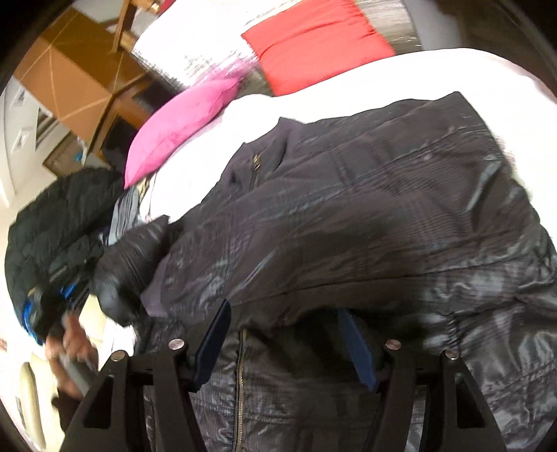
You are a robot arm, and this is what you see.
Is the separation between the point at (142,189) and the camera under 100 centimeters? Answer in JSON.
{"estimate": true}
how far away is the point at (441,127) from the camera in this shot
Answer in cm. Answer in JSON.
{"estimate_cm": 13.3}
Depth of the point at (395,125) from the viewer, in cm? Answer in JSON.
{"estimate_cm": 17.4}
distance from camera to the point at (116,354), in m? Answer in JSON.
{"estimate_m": 0.060}
